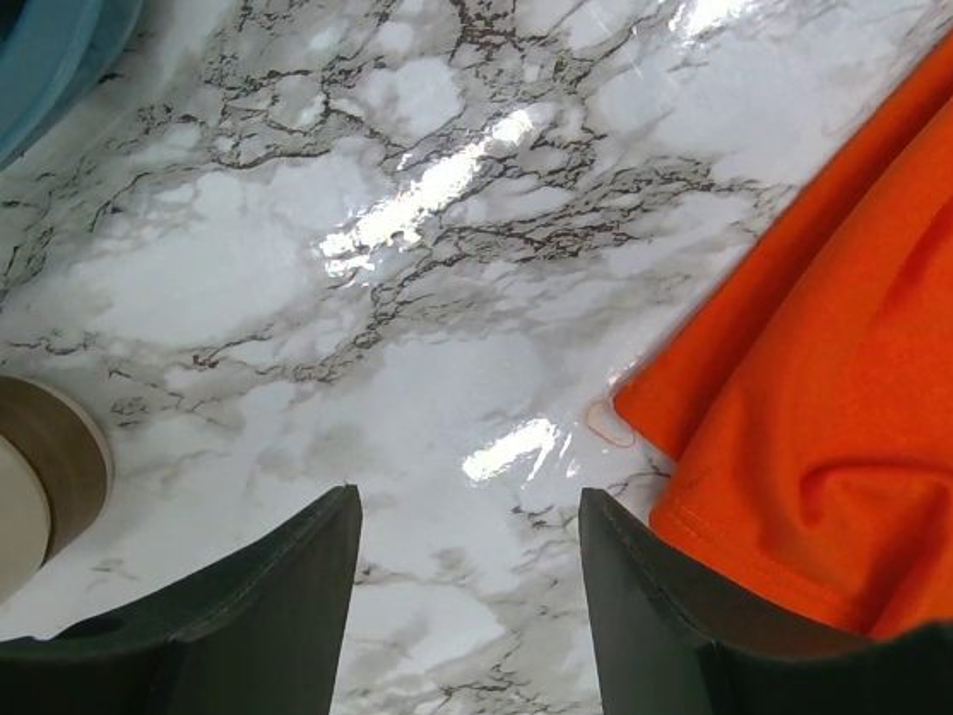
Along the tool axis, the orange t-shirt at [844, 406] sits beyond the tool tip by 70 mm.
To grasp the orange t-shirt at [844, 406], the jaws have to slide right.
